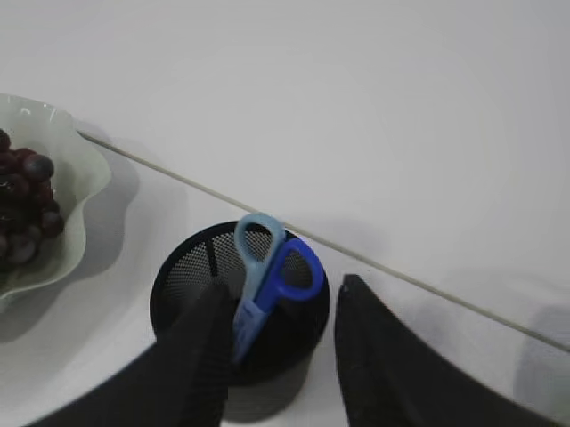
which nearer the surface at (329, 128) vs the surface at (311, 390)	the surface at (311, 390)
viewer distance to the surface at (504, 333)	30 cm
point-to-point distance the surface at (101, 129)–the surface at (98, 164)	10 cm
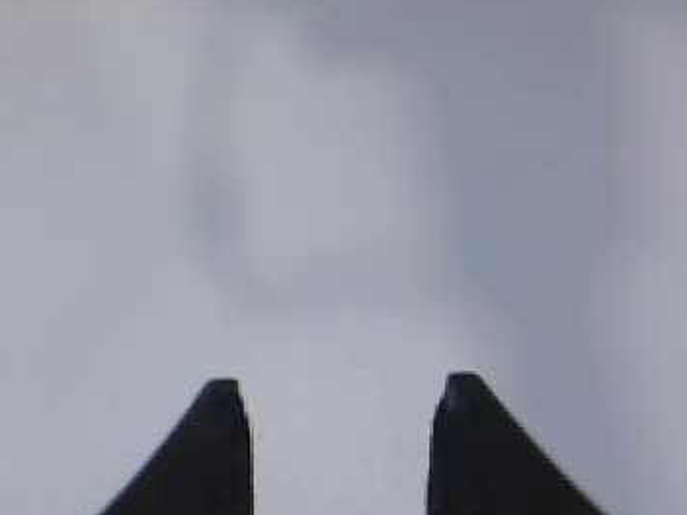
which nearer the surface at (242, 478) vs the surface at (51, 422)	the surface at (242, 478)
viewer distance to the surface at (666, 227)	34 cm
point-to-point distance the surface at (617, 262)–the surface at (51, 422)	21 cm
